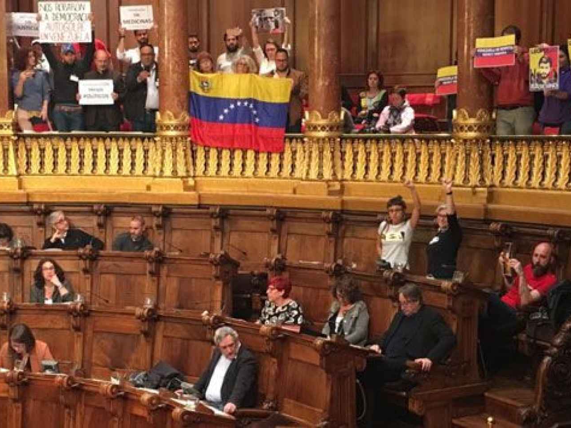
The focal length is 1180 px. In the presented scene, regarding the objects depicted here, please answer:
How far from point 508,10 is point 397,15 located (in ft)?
5.48

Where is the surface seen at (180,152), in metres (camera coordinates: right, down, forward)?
(-1.08, -0.64, 12.10)

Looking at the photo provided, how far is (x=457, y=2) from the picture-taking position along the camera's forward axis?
13.5 meters

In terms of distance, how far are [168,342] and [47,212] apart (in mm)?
3850

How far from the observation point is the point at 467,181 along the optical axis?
10.5 meters

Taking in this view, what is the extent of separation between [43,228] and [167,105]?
5.89 ft

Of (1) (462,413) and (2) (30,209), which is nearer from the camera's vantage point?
(1) (462,413)

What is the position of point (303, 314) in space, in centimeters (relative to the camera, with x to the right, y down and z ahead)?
(15, 82, 958)

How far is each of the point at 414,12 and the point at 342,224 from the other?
413 centimetres

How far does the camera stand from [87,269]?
10440mm

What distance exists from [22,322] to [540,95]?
196 inches

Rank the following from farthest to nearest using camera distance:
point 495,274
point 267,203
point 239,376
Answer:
1. point 267,203
2. point 495,274
3. point 239,376

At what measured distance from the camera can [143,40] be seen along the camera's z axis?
12.6 m

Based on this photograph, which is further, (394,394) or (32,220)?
(32,220)

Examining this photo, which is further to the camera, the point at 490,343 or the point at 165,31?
the point at 165,31

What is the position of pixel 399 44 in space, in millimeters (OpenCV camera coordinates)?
(1379, -2061, 14268)

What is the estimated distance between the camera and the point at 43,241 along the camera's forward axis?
12088mm

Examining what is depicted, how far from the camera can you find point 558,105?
33.3ft

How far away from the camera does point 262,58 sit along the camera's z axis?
1247cm

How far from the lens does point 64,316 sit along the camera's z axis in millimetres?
9189

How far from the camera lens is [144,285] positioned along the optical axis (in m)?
10.3

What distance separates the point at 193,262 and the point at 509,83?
322 cm

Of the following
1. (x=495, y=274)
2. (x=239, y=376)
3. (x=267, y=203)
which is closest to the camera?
(x=239, y=376)
